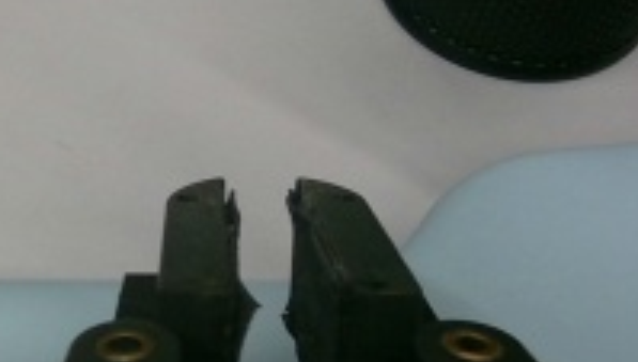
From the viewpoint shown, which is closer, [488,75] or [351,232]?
[351,232]

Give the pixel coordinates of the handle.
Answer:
[52,344]

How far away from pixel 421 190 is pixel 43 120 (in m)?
0.10

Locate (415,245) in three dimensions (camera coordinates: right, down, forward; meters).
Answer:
(0.019, 0.013, 0.144)

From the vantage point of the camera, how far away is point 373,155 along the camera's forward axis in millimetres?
192

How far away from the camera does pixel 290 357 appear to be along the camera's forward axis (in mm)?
126

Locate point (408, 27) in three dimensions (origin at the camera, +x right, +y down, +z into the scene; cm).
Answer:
(2.5, -4.6, 21.5)

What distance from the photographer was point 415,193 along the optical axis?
0.616ft

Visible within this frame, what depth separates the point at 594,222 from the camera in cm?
14.2

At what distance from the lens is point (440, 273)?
13.7cm

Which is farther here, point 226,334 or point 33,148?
point 33,148

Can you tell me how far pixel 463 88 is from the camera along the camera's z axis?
207 millimetres

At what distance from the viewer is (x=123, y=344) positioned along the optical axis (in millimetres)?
68

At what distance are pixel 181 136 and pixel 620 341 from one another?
11.5 cm

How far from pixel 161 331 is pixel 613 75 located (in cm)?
18.1

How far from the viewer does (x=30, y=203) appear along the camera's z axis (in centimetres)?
17.4
